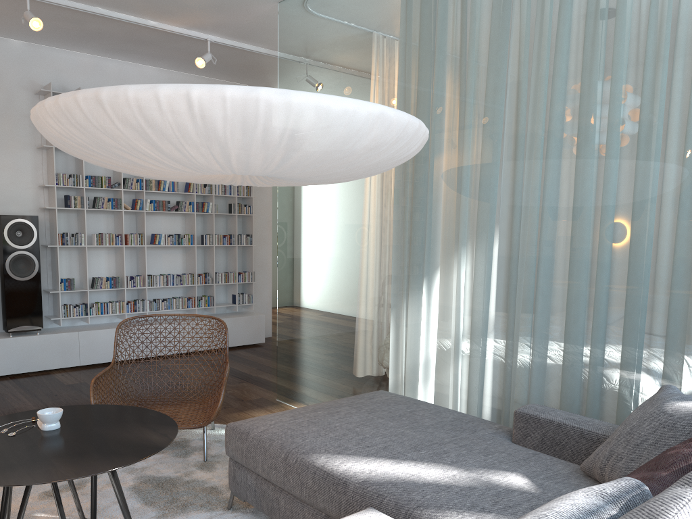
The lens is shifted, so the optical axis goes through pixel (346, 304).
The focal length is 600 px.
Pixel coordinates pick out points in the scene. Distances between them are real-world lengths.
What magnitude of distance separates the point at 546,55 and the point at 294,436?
1.94m

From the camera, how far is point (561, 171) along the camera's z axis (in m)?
2.57

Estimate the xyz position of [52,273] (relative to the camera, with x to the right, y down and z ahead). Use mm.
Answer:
(-2638, -279, 5368)

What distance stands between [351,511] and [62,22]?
14.5 ft

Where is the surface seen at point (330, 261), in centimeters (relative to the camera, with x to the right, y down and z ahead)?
(-10, -28, 383)

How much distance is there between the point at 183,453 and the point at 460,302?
1.73 metres

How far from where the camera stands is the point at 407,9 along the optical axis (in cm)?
319

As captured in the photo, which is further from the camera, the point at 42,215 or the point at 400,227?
the point at 42,215

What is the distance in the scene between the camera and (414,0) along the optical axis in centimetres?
314

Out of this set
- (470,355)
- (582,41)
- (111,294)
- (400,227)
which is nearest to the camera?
(582,41)

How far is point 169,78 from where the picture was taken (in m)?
5.89

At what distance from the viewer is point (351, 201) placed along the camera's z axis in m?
3.63

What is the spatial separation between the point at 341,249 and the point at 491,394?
1.35 meters

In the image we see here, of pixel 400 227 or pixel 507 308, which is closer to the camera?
pixel 507 308

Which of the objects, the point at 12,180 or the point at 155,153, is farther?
the point at 12,180

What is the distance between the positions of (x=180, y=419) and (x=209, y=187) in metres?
3.33

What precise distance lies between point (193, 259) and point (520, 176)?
4.08 metres

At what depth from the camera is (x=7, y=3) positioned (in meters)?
4.18

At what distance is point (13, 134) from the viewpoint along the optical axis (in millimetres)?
5079

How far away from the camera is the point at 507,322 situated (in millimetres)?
2833

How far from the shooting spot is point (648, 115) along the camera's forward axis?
2.28 m

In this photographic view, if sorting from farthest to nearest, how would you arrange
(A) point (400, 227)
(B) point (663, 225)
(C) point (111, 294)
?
1. (C) point (111, 294)
2. (A) point (400, 227)
3. (B) point (663, 225)

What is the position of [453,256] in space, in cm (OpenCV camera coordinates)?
(55, -25, 306)
